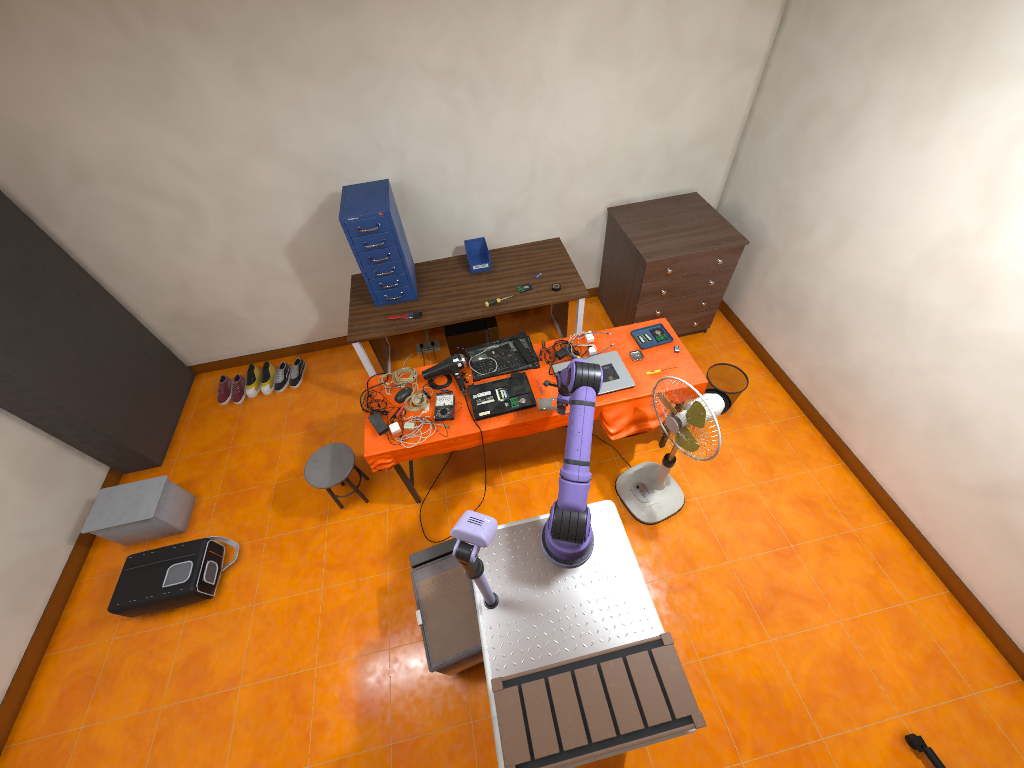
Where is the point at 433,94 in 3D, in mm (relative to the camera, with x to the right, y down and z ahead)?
(-449, -1654, 2306)

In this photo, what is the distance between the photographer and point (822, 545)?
2.276 meters

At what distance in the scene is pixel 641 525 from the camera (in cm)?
241.3

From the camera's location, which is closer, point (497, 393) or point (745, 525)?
point (497, 393)

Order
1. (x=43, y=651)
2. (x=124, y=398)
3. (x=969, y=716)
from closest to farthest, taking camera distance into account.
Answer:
(x=969, y=716) → (x=43, y=651) → (x=124, y=398)

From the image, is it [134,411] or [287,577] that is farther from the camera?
[134,411]

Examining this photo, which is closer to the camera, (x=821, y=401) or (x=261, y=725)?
(x=261, y=725)

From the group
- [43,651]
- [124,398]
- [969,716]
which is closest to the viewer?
[969,716]

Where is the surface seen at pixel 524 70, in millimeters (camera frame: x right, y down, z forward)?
(72, -1794, 2310)

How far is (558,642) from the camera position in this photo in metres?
1.274

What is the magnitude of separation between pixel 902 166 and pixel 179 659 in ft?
14.451

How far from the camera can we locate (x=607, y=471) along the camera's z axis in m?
2.643

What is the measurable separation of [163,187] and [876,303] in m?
4.083

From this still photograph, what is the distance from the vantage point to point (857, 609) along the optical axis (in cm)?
207.6

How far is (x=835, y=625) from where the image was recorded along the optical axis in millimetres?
2040

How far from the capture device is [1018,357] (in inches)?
65.02

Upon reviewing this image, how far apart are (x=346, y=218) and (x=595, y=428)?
2033mm

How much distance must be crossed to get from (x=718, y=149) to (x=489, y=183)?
1.681 metres

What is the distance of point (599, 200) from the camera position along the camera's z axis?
3.019 m

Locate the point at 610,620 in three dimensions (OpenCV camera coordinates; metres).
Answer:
(0.318, 0.763, 1.302)

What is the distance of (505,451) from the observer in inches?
109.72

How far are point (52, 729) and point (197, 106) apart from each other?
323.1 cm

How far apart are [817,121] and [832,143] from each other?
0.573 feet
